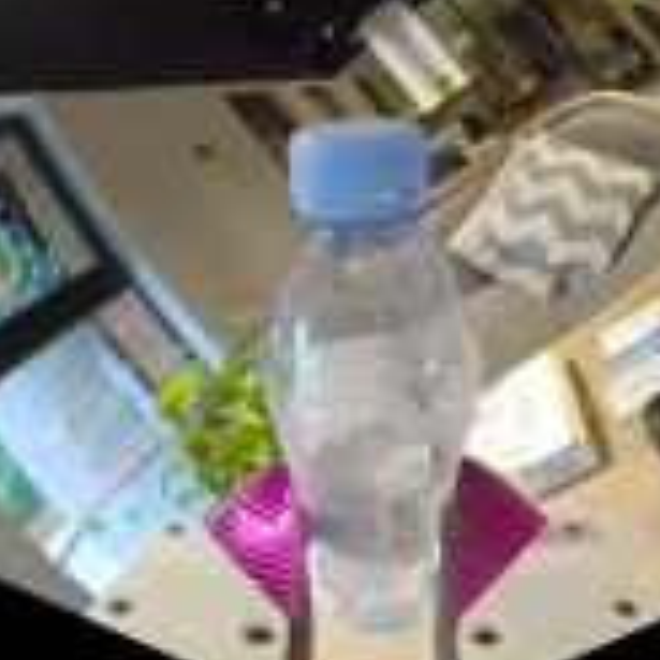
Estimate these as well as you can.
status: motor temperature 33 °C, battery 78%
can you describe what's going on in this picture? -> a clear plastic bottle with a blue cap is up close between two magenta ridged fingers. behind it there's a leafy green plant, a grey sofa with a zigzag cushion, and a wooden table with a white and orange box on it. a window or glass panel with colourful writing is off to the left, and the whole view is tilted.
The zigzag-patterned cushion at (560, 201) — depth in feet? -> Its depth is about 3.5 feet.
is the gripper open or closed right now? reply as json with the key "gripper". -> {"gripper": "closed"}
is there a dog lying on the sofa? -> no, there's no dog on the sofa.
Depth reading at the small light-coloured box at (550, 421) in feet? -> Looks like 1.3 feet.
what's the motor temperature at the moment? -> the motor temperature is 33 °c.
